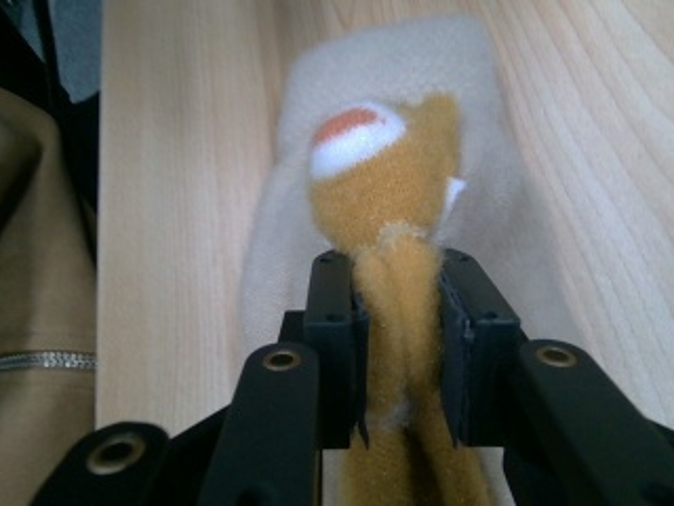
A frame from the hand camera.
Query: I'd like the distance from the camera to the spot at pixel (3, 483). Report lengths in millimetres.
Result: About 183 millimetres
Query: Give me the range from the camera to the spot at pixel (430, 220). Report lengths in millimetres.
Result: About 104 millimetres
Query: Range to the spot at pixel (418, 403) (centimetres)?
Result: About 8.8 centimetres
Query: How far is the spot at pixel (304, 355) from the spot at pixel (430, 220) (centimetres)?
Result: About 4.8 centimetres
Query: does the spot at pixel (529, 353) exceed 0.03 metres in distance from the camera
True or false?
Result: True
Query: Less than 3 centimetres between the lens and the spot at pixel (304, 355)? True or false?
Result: False
